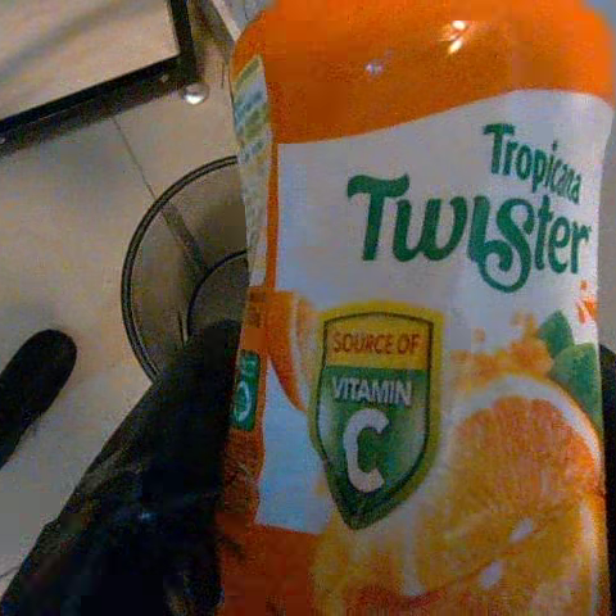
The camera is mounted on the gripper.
### Looking at this photo, what's the depth of the bottle? A rough figure will do.
approximately 0.06 m

